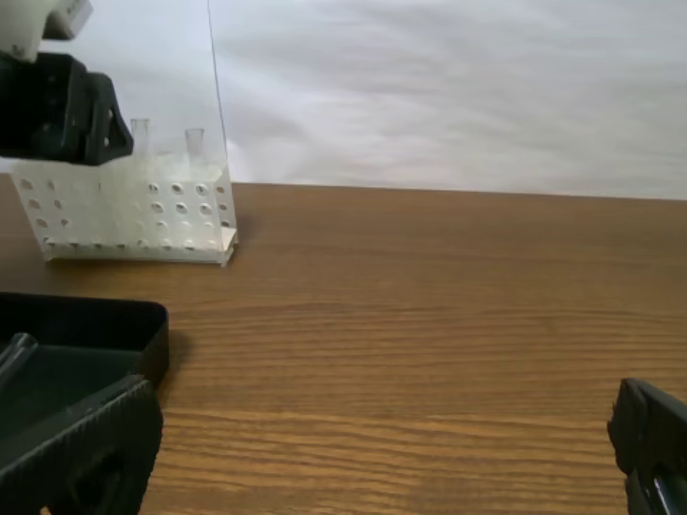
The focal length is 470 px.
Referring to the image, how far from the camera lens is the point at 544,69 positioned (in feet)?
1.769

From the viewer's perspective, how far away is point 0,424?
307mm

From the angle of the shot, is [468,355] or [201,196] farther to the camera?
[201,196]

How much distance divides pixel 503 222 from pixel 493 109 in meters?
0.144

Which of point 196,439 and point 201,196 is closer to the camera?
point 196,439

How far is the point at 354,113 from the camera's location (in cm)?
58.8

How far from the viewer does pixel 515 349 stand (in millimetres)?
363

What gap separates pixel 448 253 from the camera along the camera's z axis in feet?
1.598

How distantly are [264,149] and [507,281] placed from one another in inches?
14.00

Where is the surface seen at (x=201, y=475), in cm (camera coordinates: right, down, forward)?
(-8.1, 12.6, 27.6)

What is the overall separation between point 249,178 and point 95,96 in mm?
305

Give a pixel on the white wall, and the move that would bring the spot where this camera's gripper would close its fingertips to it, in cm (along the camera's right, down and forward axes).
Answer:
(501, 86), offset (18.3, -23.9, 45.6)

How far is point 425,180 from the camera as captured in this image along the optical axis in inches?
24.66

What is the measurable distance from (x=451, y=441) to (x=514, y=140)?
1.400 ft

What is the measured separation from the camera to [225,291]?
1.422 ft

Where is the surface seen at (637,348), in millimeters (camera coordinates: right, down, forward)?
(241, 74, 362)

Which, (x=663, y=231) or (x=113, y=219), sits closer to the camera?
(x=113, y=219)

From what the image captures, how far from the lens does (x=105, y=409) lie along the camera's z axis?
0.087 m
